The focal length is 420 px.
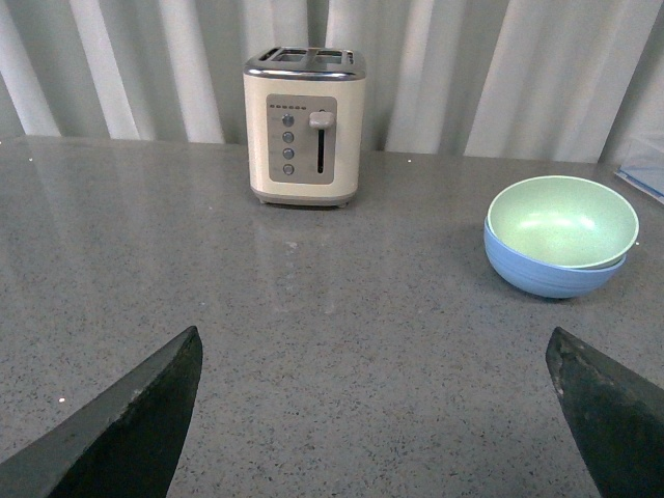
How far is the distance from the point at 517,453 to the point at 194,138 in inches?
29.84

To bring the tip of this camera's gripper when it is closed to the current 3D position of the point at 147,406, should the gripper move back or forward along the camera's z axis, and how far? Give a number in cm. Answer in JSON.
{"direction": "back", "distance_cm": 2.7}

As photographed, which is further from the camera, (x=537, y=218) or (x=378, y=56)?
(x=378, y=56)

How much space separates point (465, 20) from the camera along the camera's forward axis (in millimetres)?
672

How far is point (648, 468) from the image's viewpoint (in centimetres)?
7.3

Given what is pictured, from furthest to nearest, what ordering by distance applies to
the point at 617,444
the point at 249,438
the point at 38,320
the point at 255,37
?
1. the point at 255,37
2. the point at 38,320
3. the point at 249,438
4. the point at 617,444

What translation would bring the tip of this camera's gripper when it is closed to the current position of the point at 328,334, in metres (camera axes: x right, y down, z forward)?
(-0.012, 0.048, 0.260)

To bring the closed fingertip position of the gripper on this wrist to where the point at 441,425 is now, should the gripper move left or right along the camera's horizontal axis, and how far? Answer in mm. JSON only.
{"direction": "right", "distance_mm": 68}

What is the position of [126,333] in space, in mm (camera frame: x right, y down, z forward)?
(-177, 68, 355)

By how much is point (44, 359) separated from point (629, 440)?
1.252 ft

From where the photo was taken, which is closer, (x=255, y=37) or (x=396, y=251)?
(x=396, y=251)

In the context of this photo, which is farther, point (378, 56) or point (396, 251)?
point (378, 56)

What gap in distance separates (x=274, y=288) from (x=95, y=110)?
0.648 m

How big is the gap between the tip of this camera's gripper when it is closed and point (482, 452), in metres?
0.222

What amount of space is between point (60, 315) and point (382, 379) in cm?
29.1

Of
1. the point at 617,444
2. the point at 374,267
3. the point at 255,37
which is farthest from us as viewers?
the point at 255,37

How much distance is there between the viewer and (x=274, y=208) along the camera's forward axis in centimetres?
57.6

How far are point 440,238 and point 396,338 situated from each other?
0.654ft

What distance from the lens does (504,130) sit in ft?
2.533

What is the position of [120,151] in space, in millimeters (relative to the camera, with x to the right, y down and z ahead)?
(-392, -192, 765)

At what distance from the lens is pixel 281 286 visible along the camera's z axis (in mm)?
419

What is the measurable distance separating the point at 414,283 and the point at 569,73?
0.563m

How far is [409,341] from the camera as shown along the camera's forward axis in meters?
0.358

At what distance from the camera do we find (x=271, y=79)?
0.470 meters

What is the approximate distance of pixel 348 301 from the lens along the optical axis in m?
0.403

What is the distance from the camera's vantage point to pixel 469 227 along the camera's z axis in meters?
0.543

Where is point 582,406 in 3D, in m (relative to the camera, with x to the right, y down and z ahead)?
(0.054, 0.032, 0.088)
